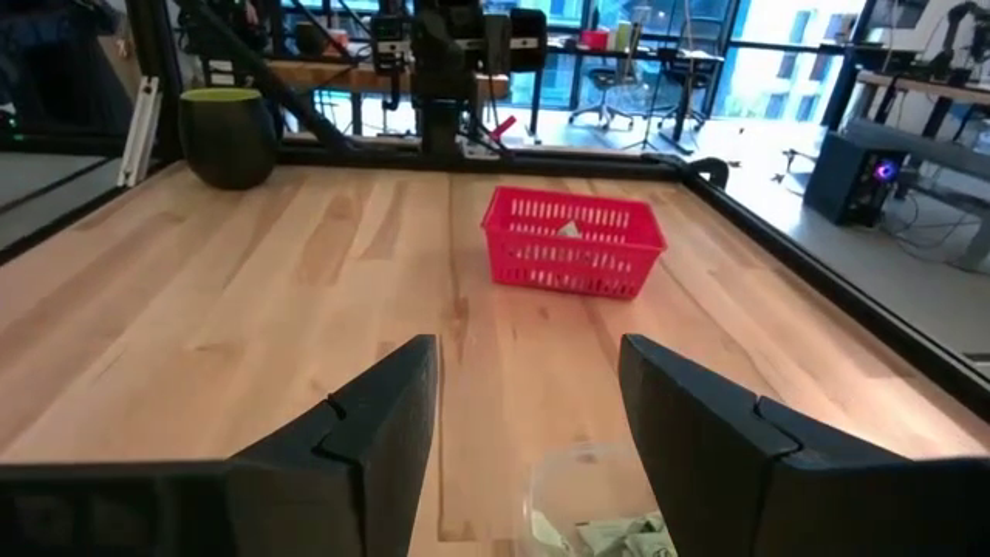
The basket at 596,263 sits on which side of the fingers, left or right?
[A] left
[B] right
[B] right
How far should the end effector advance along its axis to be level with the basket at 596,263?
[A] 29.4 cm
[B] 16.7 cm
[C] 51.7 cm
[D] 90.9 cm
[A] 29.4 cm
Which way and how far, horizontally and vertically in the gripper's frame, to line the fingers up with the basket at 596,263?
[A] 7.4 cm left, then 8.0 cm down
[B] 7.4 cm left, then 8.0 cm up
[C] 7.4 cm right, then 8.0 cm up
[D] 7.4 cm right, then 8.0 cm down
[D] 7.4 cm right, then 8.0 cm down
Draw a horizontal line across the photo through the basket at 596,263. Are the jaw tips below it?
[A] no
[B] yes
[B] yes
